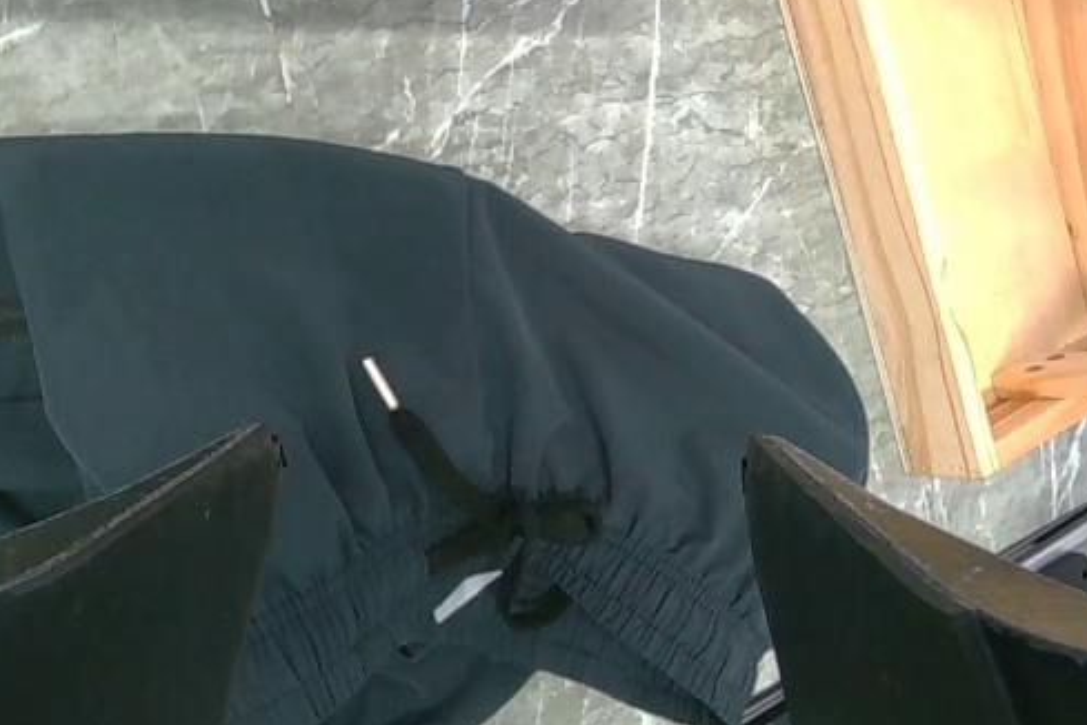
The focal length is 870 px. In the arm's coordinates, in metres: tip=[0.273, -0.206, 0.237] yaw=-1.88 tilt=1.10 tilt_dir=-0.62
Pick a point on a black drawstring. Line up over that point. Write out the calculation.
Black drawstring: pixel (507, 519)
Where the gripper would land: (247, 454)
Offset right in the image ≈ 0.084 m
Offset up in the image ≈ -0.024 m
Image right, in the arm's axes = (cos(yaw), sin(yaw)) = (cos(-1.88), sin(-1.88)) = (-0.304, -0.953)
Image up, in the arm's axes = (-sin(yaw), cos(yaw)) = (0.953, -0.304)
Move = offset right × image right + offset up × image up = 0.084 × (-0.304, -0.953) + (-0.024) × (0.953, -0.304) = (-0.048, -0.073) m
New position = tip + move = (0.273, -0.206) + (-0.048, -0.073) = (0.225, -0.279) m
Distance to move = √((-0.048)² + (-0.073)²) = 0.087 m
Lined up before moving (within 0.02 m)? 0.087 ≥ 0.02, so no
